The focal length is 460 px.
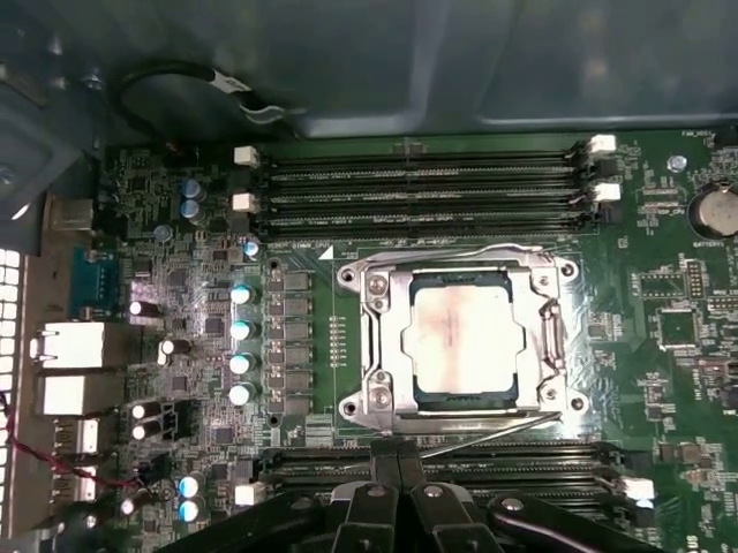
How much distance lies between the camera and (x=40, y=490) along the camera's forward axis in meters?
0.168

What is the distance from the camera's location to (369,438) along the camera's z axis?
18.8 cm

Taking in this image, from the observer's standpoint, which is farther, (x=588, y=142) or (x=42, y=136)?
(x=588, y=142)

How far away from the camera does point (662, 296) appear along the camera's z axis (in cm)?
19.4

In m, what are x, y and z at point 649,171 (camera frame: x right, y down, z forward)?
(0.125, -0.049, 0.200)

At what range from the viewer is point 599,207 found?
184mm

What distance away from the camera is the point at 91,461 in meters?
0.177

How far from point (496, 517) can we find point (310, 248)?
5.12 inches

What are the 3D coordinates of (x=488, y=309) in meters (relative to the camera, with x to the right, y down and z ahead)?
(0.050, 0.011, 0.187)

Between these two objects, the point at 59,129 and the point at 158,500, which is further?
the point at 158,500

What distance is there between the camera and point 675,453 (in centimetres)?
18.5

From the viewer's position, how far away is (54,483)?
0.572 feet

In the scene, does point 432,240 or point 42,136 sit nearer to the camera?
point 42,136

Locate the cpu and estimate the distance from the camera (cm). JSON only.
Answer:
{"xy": [467, 340], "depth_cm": 18.5}

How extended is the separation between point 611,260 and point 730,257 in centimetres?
5.1

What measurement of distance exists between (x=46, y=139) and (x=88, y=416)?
0.104 m

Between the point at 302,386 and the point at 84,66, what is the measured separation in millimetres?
137

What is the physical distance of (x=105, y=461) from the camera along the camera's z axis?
182 mm
